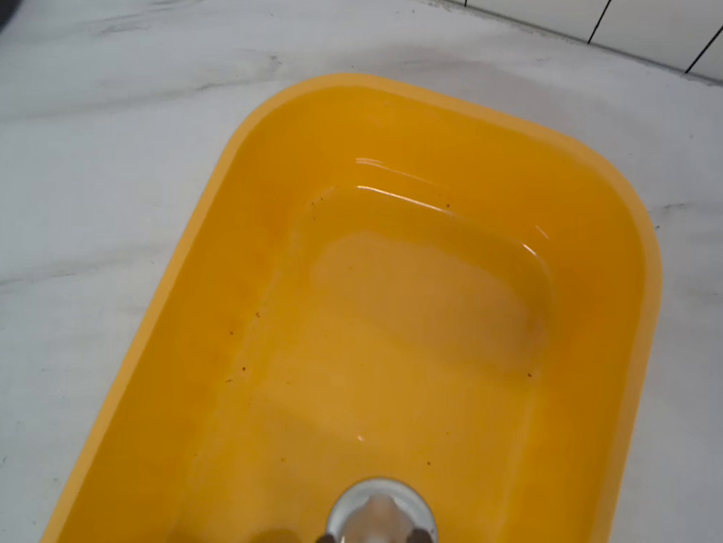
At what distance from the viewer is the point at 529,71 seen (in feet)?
0.874

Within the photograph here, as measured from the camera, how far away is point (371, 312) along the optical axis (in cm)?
22.9

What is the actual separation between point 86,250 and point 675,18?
0.324 meters

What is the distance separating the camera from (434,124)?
193 mm

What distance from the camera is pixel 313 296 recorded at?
23.2cm

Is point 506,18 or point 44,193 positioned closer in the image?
point 44,193

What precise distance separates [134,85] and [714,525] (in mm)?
354

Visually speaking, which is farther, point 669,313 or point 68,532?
point 669,313

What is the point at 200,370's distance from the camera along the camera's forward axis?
0.199 meters

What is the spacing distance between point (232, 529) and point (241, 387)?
0.057m

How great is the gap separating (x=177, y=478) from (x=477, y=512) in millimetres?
129

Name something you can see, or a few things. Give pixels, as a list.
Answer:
- yellow box [625, 306]

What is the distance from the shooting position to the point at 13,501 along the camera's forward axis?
21.8 centimetres

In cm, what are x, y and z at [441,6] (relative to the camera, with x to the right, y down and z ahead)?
(4.8, -14.6, 28.8)

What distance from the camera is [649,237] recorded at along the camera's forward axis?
171mm

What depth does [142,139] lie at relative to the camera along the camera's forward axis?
0.882 ft

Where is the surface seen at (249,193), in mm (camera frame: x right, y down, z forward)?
(-46, -29, 197)

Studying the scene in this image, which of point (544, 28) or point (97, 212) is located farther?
point (544, 28)
